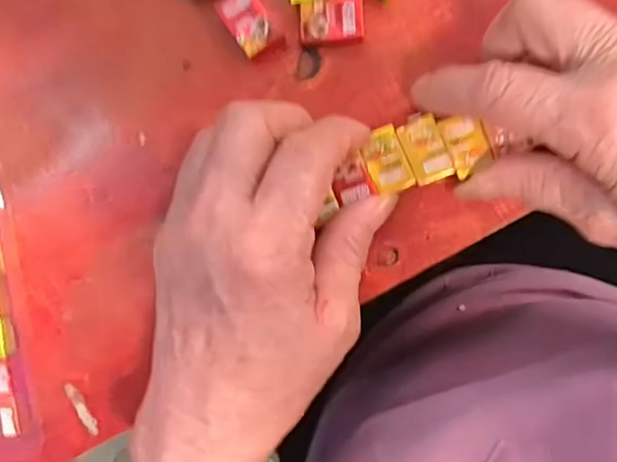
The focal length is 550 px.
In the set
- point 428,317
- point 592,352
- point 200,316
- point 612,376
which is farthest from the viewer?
point 428,317

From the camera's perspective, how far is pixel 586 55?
16.8 centimetres

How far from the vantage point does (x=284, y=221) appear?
180mm

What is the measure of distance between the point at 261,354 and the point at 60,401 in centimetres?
12.1

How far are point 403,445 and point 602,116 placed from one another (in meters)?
0.17

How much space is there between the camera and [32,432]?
0.830 feet

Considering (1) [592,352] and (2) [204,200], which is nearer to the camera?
(2) [204,200]

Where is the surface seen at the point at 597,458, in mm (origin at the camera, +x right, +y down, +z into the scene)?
(112, 88, 198)

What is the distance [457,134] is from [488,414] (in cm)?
12.9

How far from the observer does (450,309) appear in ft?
1.16

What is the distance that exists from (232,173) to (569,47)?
0.12 m

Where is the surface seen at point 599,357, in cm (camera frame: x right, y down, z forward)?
(13.7, 6.0, 24.1)

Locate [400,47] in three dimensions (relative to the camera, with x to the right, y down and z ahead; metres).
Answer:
(0.040, -0.077, 0.227)

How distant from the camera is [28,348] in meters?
0.26

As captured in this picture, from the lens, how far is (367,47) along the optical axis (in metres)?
0.23

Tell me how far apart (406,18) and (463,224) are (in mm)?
90

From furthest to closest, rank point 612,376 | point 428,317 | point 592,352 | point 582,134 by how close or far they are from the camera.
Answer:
point 428,317 > point 592,352 > point 612,376 > point 582,134

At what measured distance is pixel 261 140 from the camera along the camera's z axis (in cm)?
19.6

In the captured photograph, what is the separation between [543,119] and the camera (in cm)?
17.0

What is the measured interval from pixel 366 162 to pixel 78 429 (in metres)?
0.17

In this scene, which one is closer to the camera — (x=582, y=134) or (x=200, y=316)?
(x=582, y=134)

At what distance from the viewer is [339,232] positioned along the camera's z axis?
21.2 centimetres

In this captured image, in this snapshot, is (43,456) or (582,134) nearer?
(582,134)
